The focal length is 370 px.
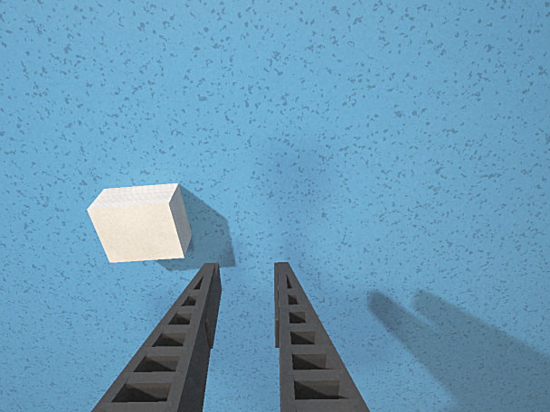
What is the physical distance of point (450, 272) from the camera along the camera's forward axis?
0.740ft

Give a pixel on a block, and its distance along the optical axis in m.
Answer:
[141,222], 0.183 m

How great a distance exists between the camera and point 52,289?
236 millimetres

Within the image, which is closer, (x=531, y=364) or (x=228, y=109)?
(x=228, y=109)

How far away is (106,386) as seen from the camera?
0.292 m

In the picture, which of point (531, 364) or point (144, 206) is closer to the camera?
point (144, 206)

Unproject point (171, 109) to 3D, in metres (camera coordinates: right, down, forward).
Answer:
(-0.049, -0.046, 0.174)

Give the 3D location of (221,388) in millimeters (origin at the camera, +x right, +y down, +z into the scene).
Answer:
(-43, 146, 292)

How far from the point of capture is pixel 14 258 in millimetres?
223

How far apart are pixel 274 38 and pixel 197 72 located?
3.7 centimetres

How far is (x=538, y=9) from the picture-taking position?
0.494ft

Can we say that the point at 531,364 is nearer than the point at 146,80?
No

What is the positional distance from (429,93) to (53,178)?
193mm

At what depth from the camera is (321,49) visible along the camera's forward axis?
6.27 inches

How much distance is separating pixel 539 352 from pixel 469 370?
0.163 feet

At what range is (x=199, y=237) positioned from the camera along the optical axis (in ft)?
0.699

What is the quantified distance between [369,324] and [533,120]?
156 millimetres

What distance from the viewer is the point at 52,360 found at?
10.81 inches
